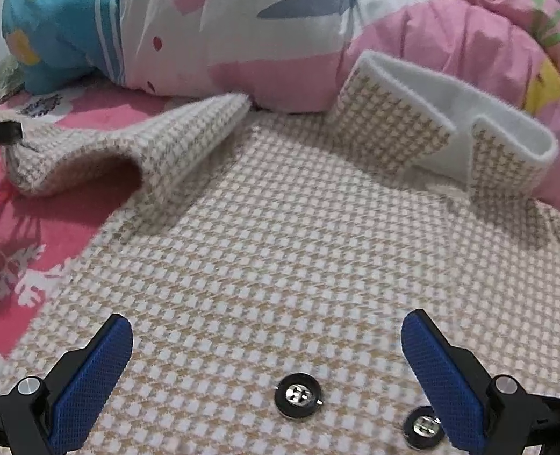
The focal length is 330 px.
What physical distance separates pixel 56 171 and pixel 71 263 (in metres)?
0.096

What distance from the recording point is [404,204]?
299mm

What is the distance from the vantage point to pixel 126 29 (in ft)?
1.317

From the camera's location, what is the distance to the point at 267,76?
35.9cm

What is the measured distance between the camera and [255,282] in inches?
9.08

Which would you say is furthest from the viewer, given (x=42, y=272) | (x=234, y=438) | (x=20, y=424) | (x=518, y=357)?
(x=42, y=272)

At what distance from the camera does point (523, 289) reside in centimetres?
22.9

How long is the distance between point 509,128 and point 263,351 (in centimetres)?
28.8

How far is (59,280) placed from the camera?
0.767 ft

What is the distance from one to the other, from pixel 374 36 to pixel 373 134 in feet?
0.350

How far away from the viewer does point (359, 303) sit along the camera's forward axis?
0.218m

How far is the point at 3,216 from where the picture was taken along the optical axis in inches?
11.32

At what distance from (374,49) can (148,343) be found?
337 mm

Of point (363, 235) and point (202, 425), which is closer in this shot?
point (202, 425)

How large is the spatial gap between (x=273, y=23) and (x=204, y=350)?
1.053 feet

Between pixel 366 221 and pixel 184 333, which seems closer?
pixel 184 333

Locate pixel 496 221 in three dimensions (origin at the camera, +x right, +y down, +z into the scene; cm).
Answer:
(22.2, -0.5, 28.7)

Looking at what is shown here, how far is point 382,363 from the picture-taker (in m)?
0.185

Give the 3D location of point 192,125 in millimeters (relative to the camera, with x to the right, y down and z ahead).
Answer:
(-79, -93, 284)

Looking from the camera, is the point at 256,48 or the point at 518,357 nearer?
the point at 518,357

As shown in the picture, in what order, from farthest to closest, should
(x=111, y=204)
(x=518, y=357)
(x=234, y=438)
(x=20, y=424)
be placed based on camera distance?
(x=111, y=204), (x=518, y=357), (x=234, y=438), (x=20, y=424)

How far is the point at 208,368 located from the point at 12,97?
857 millimetres

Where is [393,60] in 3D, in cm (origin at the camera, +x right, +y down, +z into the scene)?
(11.0, -16.0, 27.7)
